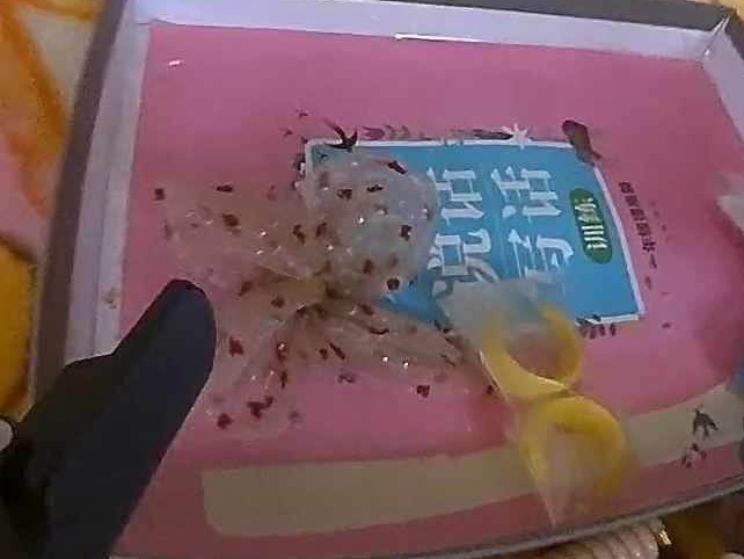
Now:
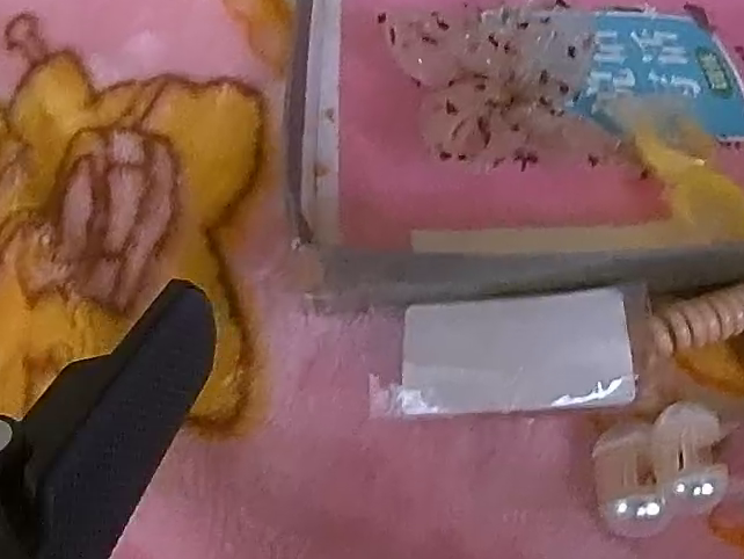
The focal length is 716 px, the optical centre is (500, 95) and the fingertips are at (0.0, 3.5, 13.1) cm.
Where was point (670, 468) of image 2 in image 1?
out of view
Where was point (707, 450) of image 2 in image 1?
out of view
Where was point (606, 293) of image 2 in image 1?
out of view
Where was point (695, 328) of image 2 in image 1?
out of view
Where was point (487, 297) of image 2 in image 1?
out of view
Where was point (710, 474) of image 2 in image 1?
out of view
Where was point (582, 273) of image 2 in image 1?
[401, 558]
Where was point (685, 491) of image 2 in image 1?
out of view
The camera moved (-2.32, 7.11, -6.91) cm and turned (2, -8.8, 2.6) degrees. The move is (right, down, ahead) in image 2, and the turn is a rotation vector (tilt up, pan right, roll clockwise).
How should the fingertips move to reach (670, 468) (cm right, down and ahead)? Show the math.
Same point in image 1: out of view, so can't triangulate
Estimated depth ≈ 17.6 cm
Right of the camera ≈ 4.7 cm
Down from the camera ≈ 10.4 cm
From the fingertips = (right, down, depth) − fingertips = (4.7, 10.4, 17.6) − (0.0, 3.5, 13.1) = (4.7, 6.9, 4.5) cm
Between the fingers? no
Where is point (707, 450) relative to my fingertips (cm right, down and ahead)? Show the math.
Same point in image 1: out of view, so can't triangulate
Estimated depth ≈ 18.2 cm
Right of the camera ≈ 6.0 cm
Down from the camera ≈ 10.2 cm
From the fingertips = (right, down, depth) − fingertips = (6.0, 10.2, 18.2) − (0.0, 3.5, 13.1) = (6.0, 6.7, 5.1) cm
Between the fingers? no
